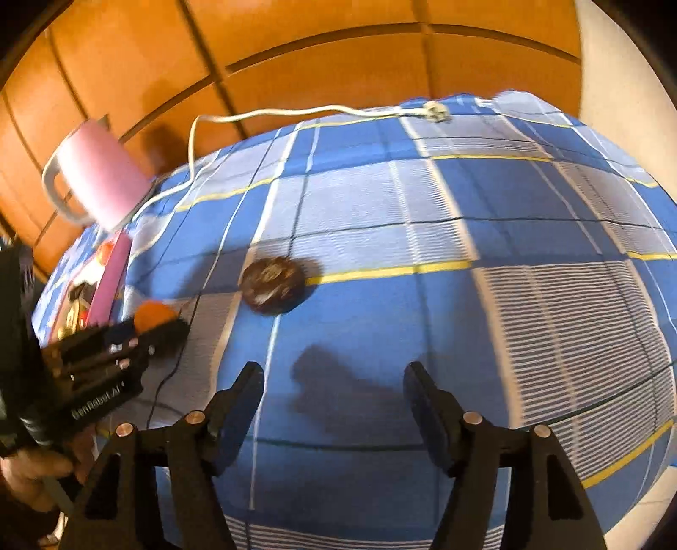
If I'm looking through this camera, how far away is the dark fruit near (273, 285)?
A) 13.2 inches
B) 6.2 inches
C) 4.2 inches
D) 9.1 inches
B) 6.2 inches
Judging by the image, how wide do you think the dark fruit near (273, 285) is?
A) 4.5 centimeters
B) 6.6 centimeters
A) 4.5 centimeters
